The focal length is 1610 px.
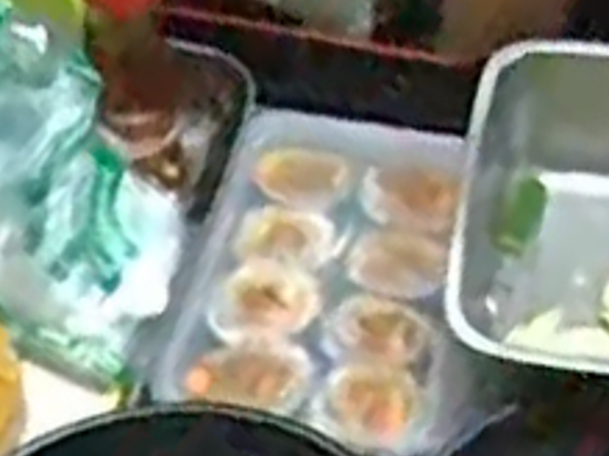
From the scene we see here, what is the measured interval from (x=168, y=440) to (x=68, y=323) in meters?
0.109

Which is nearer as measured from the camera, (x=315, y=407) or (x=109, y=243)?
(x=315, y=407)

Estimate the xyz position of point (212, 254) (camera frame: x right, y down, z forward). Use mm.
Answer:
(-42, 12, 745)

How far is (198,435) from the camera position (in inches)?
24.60

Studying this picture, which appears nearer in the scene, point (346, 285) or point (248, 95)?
point (346, 285)

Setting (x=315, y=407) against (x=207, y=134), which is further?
(x=207, y=134)

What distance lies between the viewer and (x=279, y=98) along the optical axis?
789mm

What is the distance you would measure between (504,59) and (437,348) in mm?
145

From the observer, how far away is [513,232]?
29.89 inches

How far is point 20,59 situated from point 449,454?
0.234m

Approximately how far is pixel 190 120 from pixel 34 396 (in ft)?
0.518

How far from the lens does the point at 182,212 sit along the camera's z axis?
77.3 centimetres

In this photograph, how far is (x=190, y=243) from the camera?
0.755 m

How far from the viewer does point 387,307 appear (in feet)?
2.313

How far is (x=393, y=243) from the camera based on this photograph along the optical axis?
2.431 feet

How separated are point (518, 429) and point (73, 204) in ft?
0.715

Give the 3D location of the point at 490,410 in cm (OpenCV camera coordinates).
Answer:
(7.8, 7.6, 67.0)

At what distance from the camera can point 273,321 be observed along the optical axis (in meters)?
0.704

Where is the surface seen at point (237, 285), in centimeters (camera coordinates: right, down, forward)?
(-2.9, 2.5, 72.4)

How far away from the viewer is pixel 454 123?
77.3 centimetres

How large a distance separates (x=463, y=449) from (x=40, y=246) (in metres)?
0.204
